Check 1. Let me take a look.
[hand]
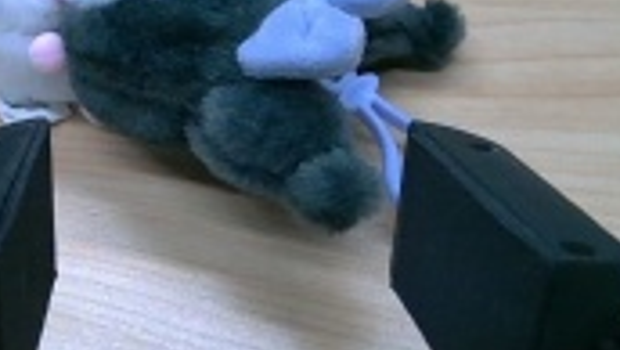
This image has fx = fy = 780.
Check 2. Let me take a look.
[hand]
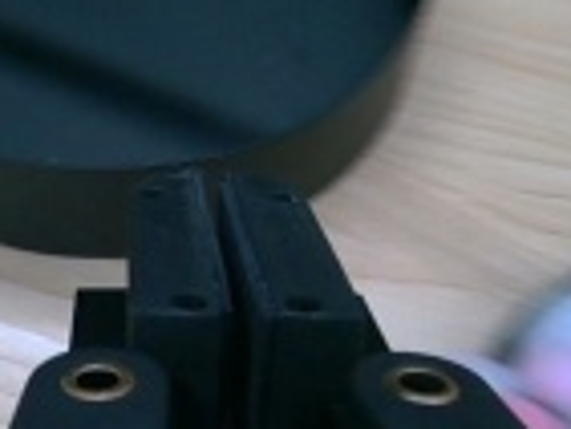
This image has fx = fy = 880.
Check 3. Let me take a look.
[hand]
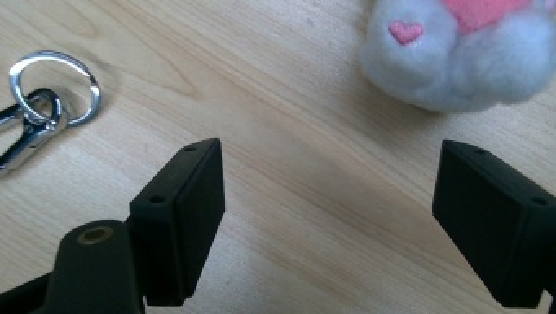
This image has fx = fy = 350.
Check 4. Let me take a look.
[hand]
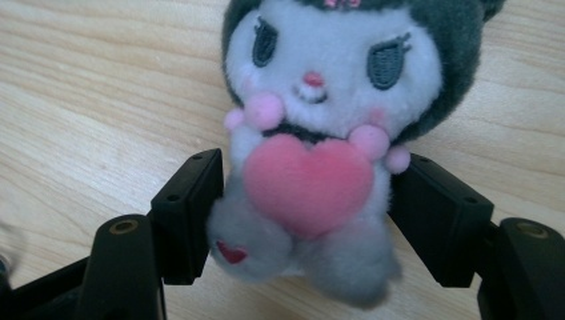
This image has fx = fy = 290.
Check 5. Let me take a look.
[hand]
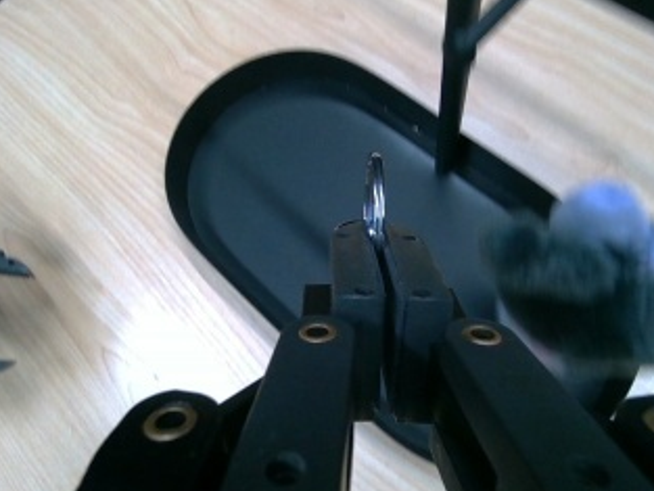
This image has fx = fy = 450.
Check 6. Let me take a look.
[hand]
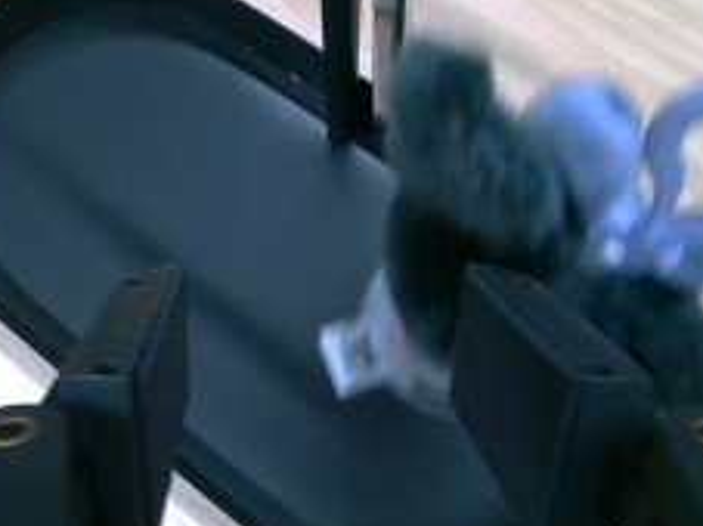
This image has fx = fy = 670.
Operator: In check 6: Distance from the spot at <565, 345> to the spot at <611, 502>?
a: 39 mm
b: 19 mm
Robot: b: 19 mm
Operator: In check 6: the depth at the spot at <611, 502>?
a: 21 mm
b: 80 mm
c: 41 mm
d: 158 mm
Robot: b: 80 mm
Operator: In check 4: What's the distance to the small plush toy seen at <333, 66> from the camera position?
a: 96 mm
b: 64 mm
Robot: b: 64 mm
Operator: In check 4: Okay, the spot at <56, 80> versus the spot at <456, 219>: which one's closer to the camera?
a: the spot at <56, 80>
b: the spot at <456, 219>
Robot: b: the spot at <456, 219>
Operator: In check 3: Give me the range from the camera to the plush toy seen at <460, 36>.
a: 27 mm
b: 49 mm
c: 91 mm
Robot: c: 91 mm
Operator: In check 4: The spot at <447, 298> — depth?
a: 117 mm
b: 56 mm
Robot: a: 117 mm
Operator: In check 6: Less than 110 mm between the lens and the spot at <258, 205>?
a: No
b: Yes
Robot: a: No
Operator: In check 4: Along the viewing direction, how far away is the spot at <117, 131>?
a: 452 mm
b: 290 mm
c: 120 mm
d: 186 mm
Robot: c: 120 mm
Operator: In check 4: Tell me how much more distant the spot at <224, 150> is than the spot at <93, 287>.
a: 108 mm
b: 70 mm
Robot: b: 70 mm
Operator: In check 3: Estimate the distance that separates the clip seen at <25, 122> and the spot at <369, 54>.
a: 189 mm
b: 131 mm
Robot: b: 131 mm
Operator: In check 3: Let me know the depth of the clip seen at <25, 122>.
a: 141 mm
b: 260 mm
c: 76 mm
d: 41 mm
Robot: a: 141 mm
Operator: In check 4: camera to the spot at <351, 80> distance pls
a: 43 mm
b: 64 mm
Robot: b: 64 mm
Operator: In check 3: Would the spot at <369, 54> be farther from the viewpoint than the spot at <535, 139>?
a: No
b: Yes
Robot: a: No
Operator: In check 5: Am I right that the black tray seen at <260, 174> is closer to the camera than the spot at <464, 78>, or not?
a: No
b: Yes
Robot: a: No
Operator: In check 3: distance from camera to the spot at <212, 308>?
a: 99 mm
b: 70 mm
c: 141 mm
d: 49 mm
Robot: c: 141 mm
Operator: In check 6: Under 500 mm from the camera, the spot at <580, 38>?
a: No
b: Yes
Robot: b: Yes
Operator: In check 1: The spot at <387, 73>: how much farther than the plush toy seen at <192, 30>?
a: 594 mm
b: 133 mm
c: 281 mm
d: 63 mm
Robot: d: 63 mm
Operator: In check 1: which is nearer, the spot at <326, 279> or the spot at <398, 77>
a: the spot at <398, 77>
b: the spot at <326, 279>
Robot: b: the spot at <326, 279>
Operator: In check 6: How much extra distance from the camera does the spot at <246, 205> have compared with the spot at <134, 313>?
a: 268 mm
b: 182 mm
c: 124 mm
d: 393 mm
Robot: b: 182 mm
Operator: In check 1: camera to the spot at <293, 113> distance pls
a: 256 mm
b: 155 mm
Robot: b: 155 mm
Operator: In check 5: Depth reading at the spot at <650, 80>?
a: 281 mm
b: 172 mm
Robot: a: 281 mm
